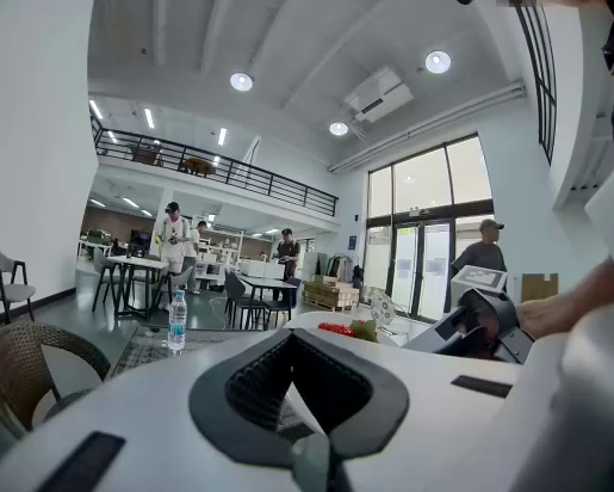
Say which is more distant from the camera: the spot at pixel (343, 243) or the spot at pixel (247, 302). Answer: the spot at pixel (343, 243)
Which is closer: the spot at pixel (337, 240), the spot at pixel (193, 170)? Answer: the spot at pixel (193, 170)
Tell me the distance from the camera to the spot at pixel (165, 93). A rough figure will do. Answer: 2.8 meters
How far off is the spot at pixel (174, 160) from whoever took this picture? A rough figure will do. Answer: 3.4 meters
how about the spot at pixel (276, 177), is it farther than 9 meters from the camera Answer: nope
